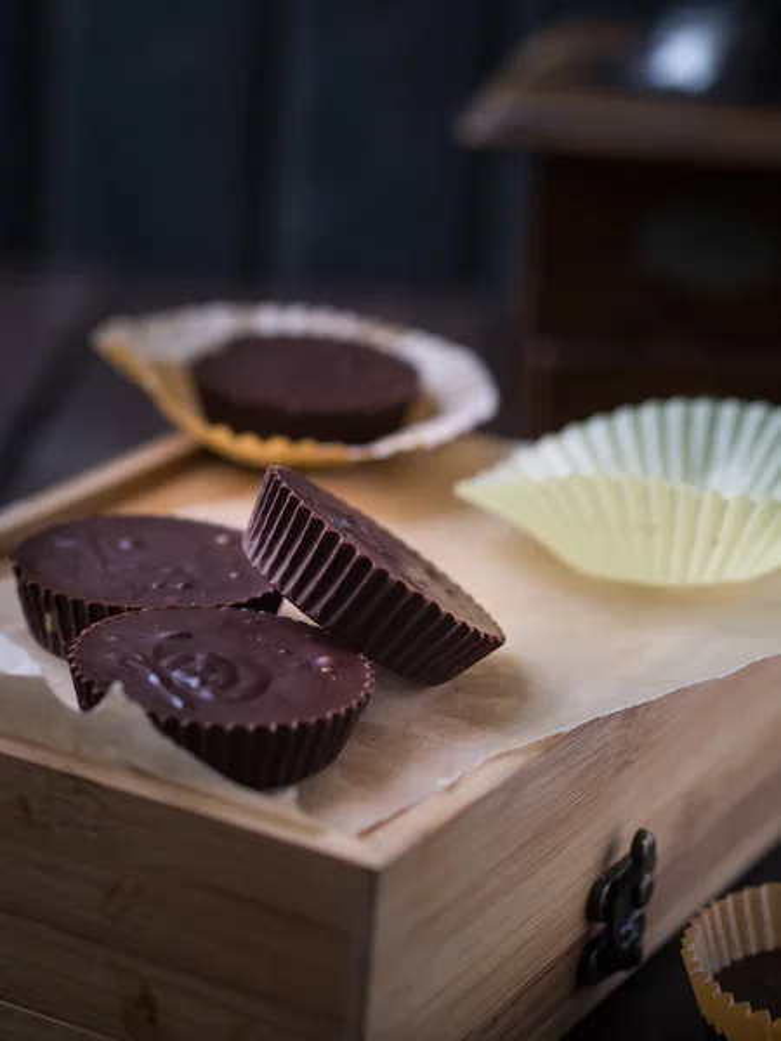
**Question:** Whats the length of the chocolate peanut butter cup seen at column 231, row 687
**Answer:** 4.5 centimetres

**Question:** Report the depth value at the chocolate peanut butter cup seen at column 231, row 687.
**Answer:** 42.1 centimetres

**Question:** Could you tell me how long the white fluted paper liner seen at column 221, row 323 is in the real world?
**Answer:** 9.1 centimetres

